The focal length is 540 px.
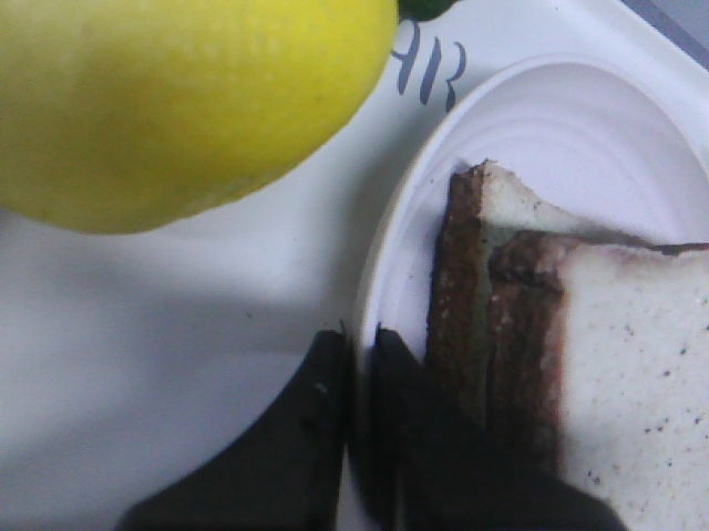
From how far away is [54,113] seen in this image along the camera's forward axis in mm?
74

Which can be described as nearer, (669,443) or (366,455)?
(366,455)

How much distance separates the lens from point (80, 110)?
7.5cm

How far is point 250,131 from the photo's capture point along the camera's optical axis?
0.084 meters

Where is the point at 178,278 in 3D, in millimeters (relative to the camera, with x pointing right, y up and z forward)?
(-40, -9, 125)

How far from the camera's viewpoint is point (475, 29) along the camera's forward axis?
215 mm

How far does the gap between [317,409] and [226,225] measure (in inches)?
2.46

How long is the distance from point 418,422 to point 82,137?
0.063 meters

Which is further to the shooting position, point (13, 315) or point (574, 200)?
point (574, 200)

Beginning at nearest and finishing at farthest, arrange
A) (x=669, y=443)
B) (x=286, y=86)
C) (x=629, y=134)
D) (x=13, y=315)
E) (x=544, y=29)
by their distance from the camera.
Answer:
(x=286, y=86), (x=13, y=315), (x=669, y=443), (x=629, y=134), (x=544, y=29)

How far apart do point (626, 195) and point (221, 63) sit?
0.185 m

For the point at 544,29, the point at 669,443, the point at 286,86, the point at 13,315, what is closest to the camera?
the point at 286,86

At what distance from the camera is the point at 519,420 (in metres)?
0.122

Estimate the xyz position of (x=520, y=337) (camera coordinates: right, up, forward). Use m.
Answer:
(0.038, -0.022, 0.126)

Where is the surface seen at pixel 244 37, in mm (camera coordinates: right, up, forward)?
(-16, 30, 79)

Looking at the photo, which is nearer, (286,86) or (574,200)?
(286,86)

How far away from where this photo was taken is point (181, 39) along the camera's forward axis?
0.251 feet

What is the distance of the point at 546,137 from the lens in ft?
0.629

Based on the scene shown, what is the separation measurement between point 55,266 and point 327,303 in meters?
0.066

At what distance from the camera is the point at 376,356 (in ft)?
0.360

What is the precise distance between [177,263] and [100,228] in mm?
37

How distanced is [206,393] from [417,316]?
6.2 centimetres

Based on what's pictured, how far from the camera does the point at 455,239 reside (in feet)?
0.509
